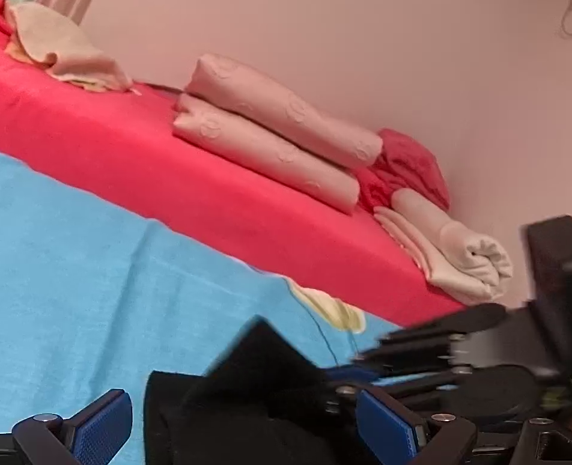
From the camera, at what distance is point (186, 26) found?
1328mm

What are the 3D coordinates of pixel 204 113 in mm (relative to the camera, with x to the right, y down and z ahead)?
(-166, -252, 915)

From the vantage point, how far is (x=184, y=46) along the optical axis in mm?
1353

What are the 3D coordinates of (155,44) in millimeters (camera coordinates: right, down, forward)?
(-407, -620, 1332)

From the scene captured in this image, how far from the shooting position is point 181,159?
0.838m

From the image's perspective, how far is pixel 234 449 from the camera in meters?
0.214

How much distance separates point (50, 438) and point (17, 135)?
804mm

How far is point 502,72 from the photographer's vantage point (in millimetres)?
1551

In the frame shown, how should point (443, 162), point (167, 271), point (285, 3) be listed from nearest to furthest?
point (167, 271) < point (285, 3) < point (443, 162)

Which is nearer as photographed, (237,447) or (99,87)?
(237,447)

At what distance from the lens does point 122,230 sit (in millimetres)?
386

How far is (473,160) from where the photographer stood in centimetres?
157.1

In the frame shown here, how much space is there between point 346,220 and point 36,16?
0.925m

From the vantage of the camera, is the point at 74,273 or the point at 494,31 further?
the point at 494,31

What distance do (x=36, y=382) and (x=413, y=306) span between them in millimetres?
923

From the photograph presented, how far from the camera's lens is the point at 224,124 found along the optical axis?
92.5 cm

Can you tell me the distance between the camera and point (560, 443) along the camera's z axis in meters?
0.081

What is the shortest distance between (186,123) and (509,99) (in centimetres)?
124.9

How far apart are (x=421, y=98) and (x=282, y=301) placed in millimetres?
1346

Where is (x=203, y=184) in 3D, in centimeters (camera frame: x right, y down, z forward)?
(-15.5, -9.2, 84.6)

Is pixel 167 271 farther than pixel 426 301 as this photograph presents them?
No

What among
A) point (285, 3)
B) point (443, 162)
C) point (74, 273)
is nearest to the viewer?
point (74, 273)

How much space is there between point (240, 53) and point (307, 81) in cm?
24.4
